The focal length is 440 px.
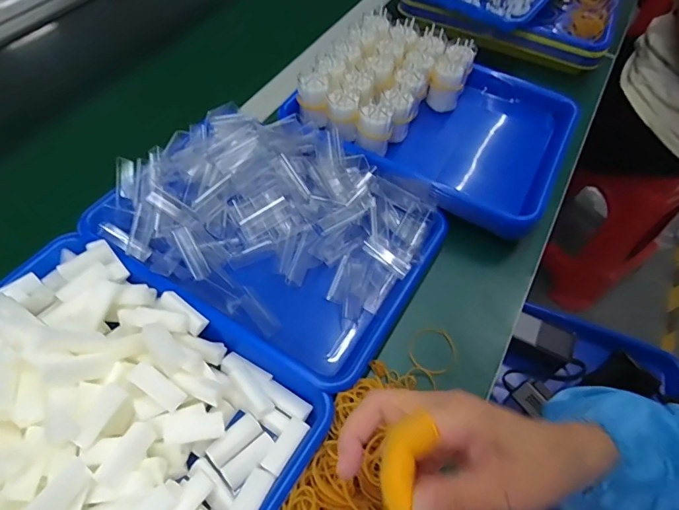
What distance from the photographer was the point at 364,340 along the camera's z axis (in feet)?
1.417

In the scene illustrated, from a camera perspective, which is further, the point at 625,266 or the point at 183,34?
the point at 183,34

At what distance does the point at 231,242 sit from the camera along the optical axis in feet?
1.540

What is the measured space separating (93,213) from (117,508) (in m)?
0.286

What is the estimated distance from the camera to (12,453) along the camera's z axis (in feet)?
0.986

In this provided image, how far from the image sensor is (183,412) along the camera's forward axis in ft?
1.157

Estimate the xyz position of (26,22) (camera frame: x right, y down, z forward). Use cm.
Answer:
(-115.8, -85.9, 162.8)

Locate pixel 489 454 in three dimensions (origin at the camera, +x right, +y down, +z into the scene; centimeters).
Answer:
(8.1, 10.7, 23.6)

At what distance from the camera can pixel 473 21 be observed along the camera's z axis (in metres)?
0.696

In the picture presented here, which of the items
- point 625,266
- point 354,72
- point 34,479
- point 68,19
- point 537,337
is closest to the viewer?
point 34,479

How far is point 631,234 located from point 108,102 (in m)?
1.706

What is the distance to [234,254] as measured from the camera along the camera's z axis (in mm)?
467

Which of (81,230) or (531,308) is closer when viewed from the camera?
(81,230)

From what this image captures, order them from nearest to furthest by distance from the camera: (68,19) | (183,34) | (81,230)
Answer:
(81,230) → (183,34) → (68,19)

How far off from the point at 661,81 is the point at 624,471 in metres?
0.929

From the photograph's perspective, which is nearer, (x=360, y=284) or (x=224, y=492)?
(x=224, y=492)

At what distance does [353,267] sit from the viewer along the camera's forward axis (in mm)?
468

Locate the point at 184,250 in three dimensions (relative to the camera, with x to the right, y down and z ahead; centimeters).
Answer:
(-15.6, -0.4, 44.4)

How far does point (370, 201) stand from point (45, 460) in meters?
0.363

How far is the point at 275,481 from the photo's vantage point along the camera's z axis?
34.0 centimetres

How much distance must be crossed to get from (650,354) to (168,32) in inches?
64.81

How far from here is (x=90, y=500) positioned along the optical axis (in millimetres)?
314

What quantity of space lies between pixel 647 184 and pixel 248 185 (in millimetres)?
1011
